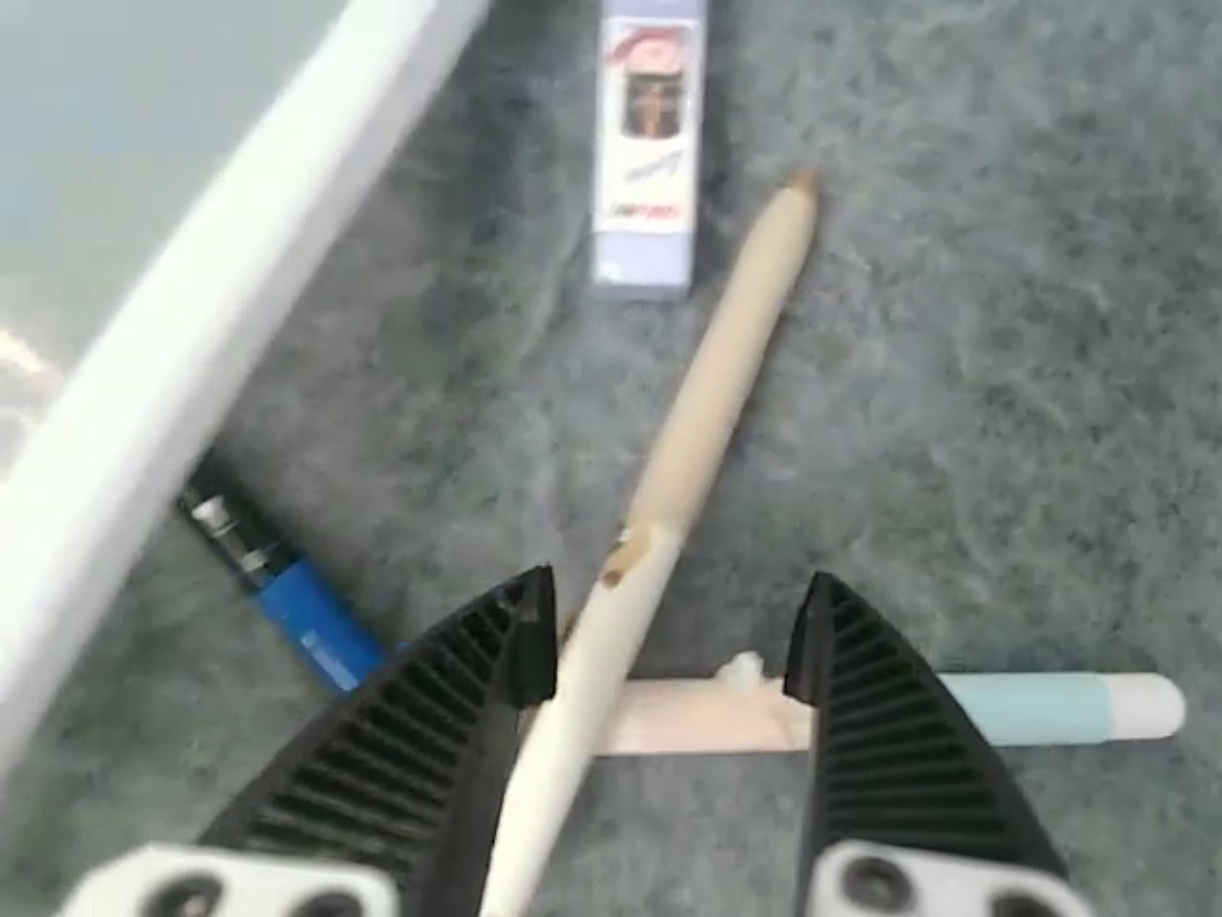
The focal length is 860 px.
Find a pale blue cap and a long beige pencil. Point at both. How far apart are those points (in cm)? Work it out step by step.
Pale blue cap: pixel (1012, 707), depth ~ 16.2 cm
Long beige pencil: pixel (722, 373), depth ~ 16.4 cm
Offset in the image plane ~ 8.3 cm
Depth offset = 16.4 - 16.2 = 0.2 cm
Total distance = sqrt(offset in the image plane**2 + depth offset**2) = sqrt(8.3**2 + 0.2**2) = 8.3 cm
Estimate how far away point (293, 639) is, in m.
0.163
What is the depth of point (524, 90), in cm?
17.6
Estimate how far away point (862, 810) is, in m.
0.086
